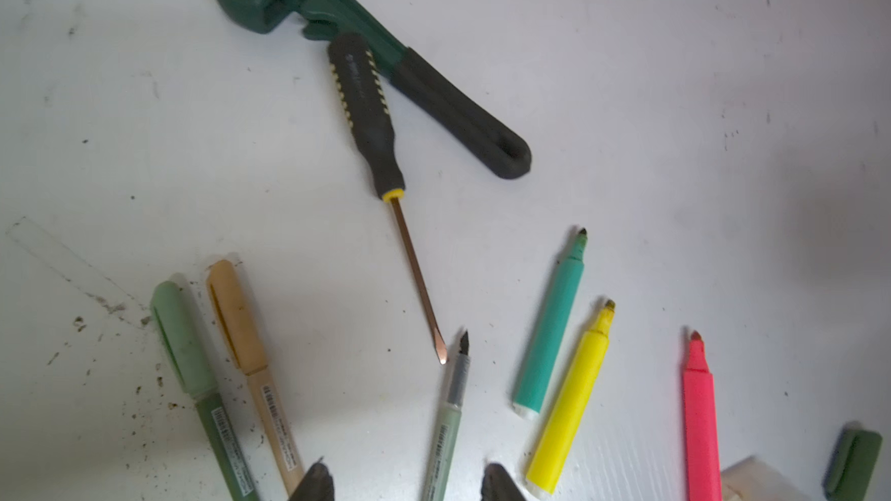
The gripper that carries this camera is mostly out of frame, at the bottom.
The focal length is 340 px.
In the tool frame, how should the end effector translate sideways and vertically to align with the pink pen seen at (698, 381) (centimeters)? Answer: Move 18.8 centimeters right and 5.8 centimeters down.
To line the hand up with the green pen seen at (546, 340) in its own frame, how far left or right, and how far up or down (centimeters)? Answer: Move 8.5 centimeters right and 2.9 centimeters down.
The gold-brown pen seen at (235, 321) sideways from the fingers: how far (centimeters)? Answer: Maybe 8.9 centimeters left.
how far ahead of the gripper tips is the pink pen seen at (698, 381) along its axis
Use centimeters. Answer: Approximately 10.7 centimeters.
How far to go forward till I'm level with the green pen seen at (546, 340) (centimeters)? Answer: About 10.7 centimeters.
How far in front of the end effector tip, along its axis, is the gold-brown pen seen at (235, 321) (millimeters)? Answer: About 92 millimeters.
